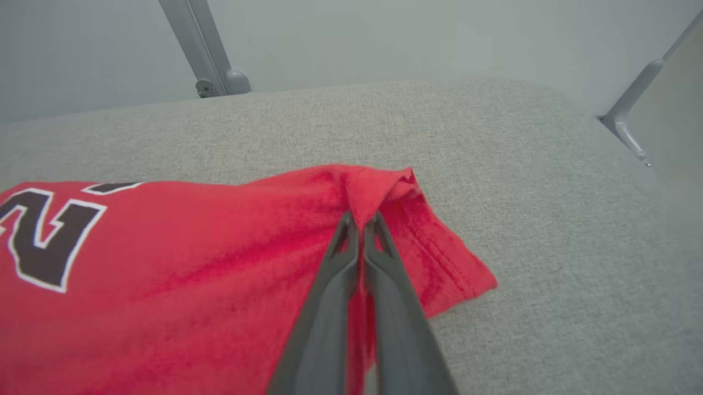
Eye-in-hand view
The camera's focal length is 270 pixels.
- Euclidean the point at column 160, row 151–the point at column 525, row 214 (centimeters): 28
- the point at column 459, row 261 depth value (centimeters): 14
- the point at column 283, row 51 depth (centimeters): 52
